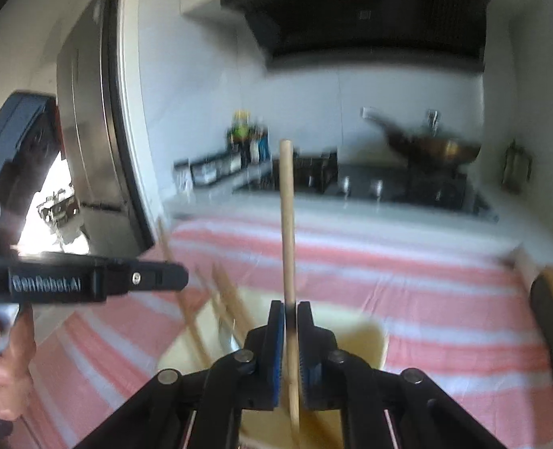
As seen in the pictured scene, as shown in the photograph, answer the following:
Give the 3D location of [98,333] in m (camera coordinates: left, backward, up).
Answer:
(0.331, -0.330, -0.190)

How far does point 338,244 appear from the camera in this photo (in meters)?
0.49

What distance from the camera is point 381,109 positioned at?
0.86 meters

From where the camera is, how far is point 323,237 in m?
0.51

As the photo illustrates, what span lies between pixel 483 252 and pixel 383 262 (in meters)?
0.23

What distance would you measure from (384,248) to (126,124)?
79.8 cm

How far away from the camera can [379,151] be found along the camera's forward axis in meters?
0.94

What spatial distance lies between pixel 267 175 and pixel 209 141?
307mm

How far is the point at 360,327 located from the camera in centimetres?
18.4

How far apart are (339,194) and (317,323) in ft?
1.57

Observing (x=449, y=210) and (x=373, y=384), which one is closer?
(x=373, y=384)

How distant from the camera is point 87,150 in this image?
866mm

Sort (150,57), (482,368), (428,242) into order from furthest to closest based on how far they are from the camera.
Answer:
(150,57), (428,242), (482,368)

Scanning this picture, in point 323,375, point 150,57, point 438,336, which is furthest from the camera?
point 150,57

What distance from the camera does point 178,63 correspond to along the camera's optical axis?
0.73 m

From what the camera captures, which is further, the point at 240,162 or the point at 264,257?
the point at 240,162

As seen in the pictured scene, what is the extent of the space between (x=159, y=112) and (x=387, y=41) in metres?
0.83

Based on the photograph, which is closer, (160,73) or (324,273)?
(324,273)

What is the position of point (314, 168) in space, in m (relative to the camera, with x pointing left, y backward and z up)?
(-0.125, -0.801, 0.186)

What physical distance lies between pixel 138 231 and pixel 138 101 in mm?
485

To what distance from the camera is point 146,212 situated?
762mm

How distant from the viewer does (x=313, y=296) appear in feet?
1.25

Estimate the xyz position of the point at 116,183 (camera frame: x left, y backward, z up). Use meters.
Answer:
(0.630, -0.812, 0.172)
